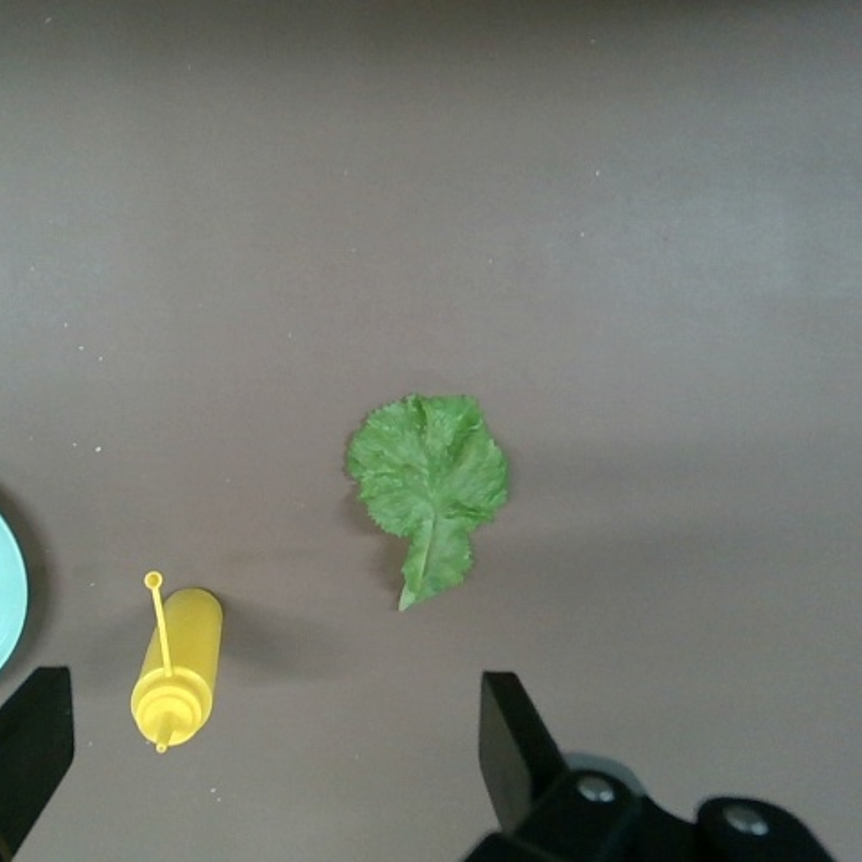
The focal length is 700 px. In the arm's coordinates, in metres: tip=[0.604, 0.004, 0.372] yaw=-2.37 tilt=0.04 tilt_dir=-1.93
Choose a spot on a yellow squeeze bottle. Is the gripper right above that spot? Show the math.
Yellow squeeze bottle: pixel (178, 668)
Spot straight below the gripper: (294, 463)
Gap right in the picture ≈ -0.068 m
Gap up in the picture ≈ -0.101 m
Picture right, in the arm's axes = (cos(yaw), sin(yaw)) = (cos(-2.37), sin(-2.37)) = (-0.717, -0.697)
Picture up, in the arm's axes = (-sin(yaw), cos(yaw)) = (0.697, -0.717)
Move = gap right × picture right + gap up × picture up = -0.068 × (-0.717, -0.697) + (-0.101) × (0.697, -0.717) = (-0.022, 0.120) m
New position = tip + move = (0.604, 0.004) + (-0.022, 0.120) = (0.582, 0.124) m
Distance to move = √((-0.022)² + 0.120²) = 0.122 m
Lined up (within 0.02 m)? 0.122 ≥ 0.02, so no
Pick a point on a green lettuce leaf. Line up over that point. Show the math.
Green lettuce leaf: pixel (430, 478)
Spot straight below the gripper: (294, 463)
Gap right in the picture ≈ 0.104 m
Gap up in the picture ≈ -0.012 m
Picture right, in the arm's axes = (cos(yaw), sin(yaw)) = (cos(-2.37), sin(-2.37)) = (-0.717, -0.697)
Picture up, in the arm's axes = (-sin(yaw), cos(yaw)) = (0.697, -0.717)
Move = gap right × picture right + gap up × picture up = 0.104 × (-0.717, -0.697) + (-0.012) × (0.697, -0.717) = (-0.083, -0.064) m
New position = tip + move = (0.604, 0.004) + (-0.083, -0.064) = (0.521, -0.060) m
Distance to move = √((-0.083)² + (-0.064)²) = 0.105 m
Lined up before moving (within 0.02 m)? 0.105 ≥ 0.02, so no
